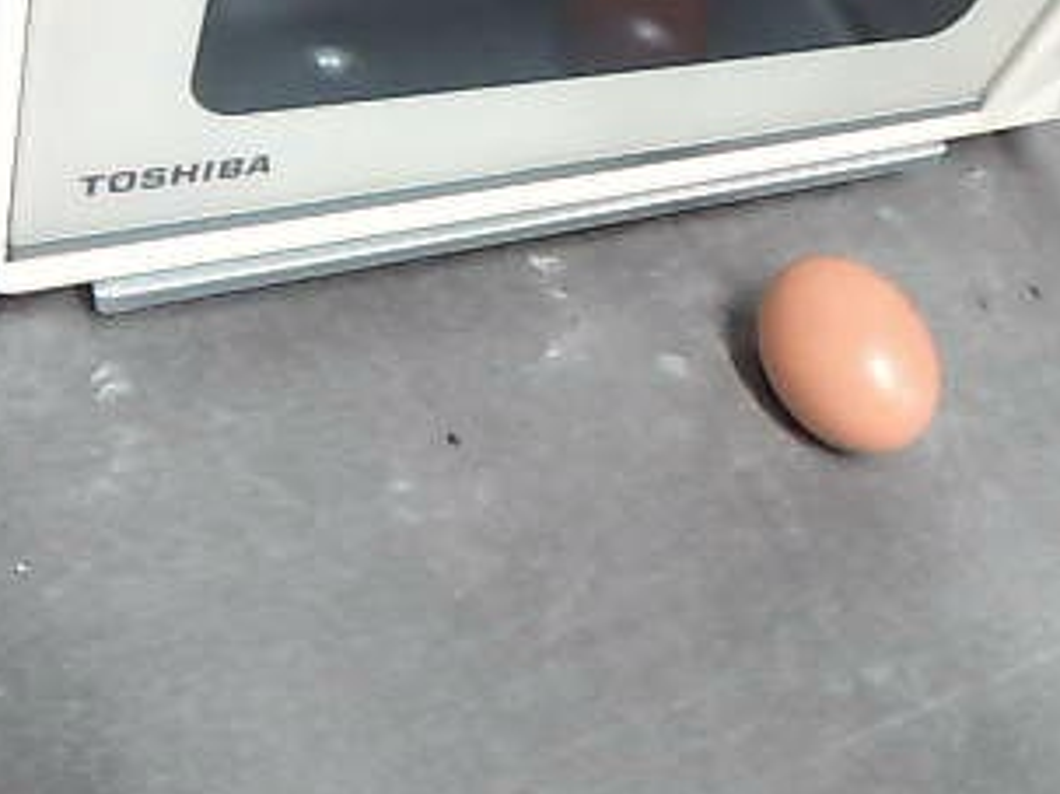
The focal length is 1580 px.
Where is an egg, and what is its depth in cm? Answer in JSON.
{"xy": [848, 355], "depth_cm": 42.9}
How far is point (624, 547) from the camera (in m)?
0.398
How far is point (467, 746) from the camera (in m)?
0.354
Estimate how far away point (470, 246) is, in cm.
41.2
